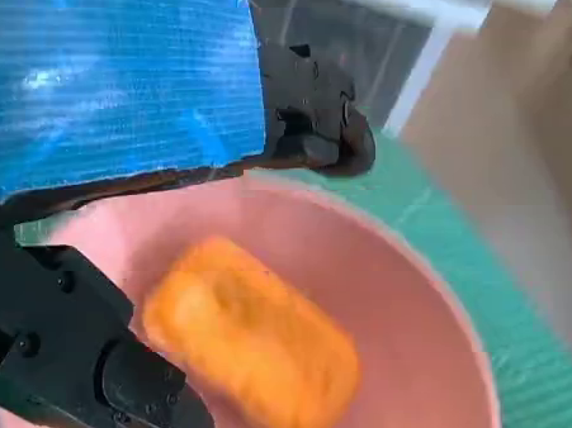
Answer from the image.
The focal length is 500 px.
<question>Estimate how far from the lens the surface at column 528, row 208 is. Reply in plain English.</question>
<answer>It's 80.7 inches away.</answer>
<question>Estimate how far from the lens the bread at column 250, row 338 is. Reply in plain English.</question>
<answer>It's 9.7 inches away.</answer>
<question>Estimate how far from the lens the surface at column 455, row 315 is. Reply in plain English.</question>
<answer>It's 9.7 inches away.</answer>
